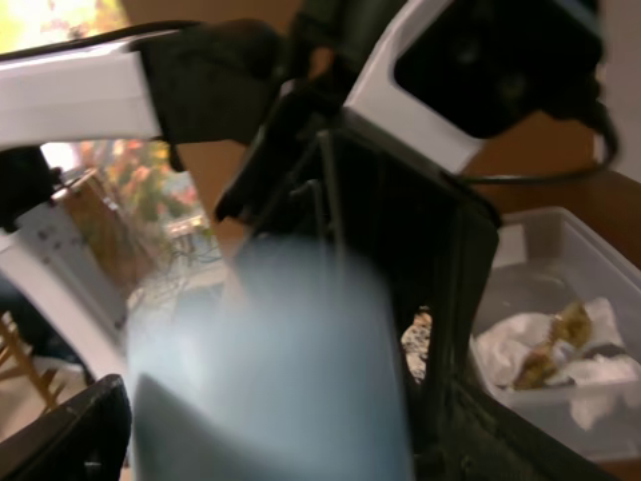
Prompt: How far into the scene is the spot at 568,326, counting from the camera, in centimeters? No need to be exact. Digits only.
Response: 51

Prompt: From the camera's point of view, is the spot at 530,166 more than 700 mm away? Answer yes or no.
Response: yes

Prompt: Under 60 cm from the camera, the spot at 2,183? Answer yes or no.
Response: yes

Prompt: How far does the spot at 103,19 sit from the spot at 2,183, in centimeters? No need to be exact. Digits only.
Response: 210

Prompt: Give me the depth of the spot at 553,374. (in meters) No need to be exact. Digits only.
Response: 0.49

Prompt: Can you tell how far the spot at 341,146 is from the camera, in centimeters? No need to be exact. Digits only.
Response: 13

